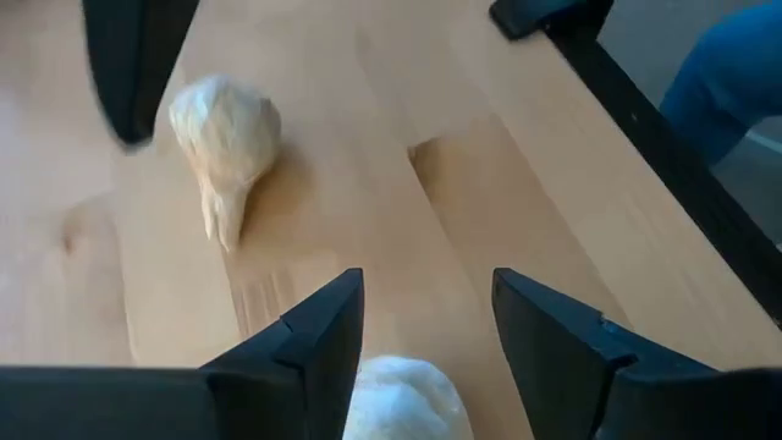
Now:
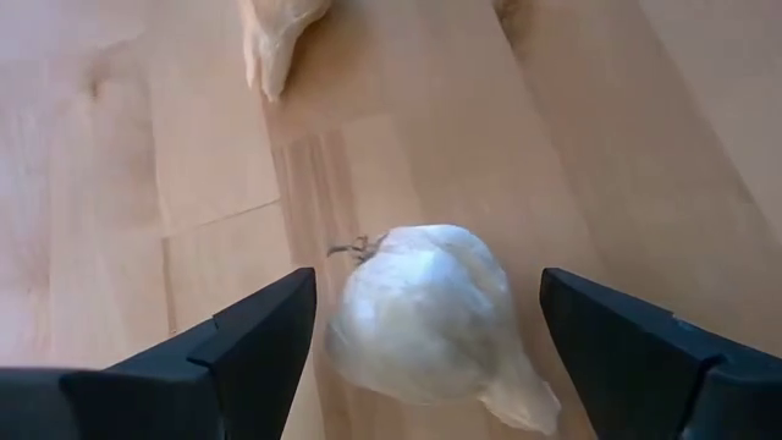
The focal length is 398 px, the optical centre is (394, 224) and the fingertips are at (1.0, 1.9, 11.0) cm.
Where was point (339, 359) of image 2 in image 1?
out of view
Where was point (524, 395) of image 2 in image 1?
out of view
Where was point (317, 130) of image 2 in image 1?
[269, 270]
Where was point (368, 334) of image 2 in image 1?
out of view
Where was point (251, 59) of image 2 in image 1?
[208, 217]
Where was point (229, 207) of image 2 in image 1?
[194, 347]
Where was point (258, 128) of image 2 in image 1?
[218, 275]
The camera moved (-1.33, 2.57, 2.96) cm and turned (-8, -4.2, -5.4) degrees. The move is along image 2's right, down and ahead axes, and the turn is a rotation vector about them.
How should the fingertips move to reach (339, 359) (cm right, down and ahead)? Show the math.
Match in image 1: out of view, so can't triangulate
Depth ≈ 9.7 cm
Right of the camera = (x - centre x) · depth / focal length = (339 - 394) · 9.7 / 398 = -1.3 cm
Down from the camera = (y - centre y) · depth / focal length = (359 - 224) · 9.7 / 398 = 3.3 cm
Offset = (right, down, depth) - fingertips = (-1.3, 3.3, 9.7) - (1.0, 1.9, 11.0) = (-2.3, 1.4, -1.3) cm
If I closed now, would that point be between the fingertips? maybe
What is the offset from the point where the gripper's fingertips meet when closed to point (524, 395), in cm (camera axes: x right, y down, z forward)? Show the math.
Match in image 1: out of view, so can't triangulate
Depth ≈ 10.0 cm
Right of the camera = (x - centre x) · depth / focal length = (524 - 394) · 10.0 / 398 = 3.3 cm
Down from the camera = (y - centre y) · depth / focal length = (395 - 224) · 10.0 / 398 = 4.3 cm
Offset = (right, down, depth) - fingertips = (3.3, 4.3, 10.0) - (1.0, 1.9, 11.0) = (2.3, 2.4, -1.0) cm
If I closed now, would that point be between the fingertips? no
